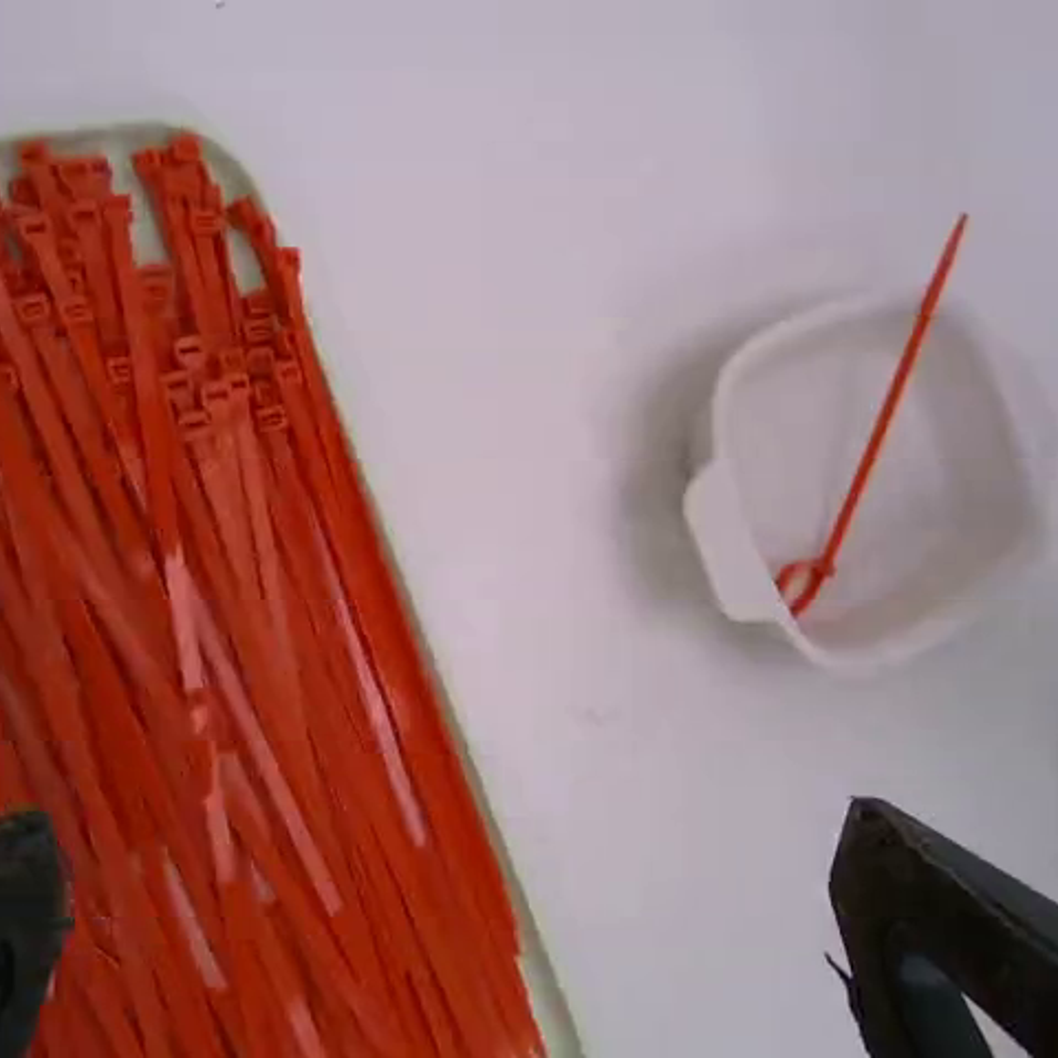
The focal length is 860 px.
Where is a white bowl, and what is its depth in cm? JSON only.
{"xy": [948, 527], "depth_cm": 42.2}
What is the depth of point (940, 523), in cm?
42.3
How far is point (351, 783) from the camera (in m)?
0.274
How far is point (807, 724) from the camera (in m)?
0.373
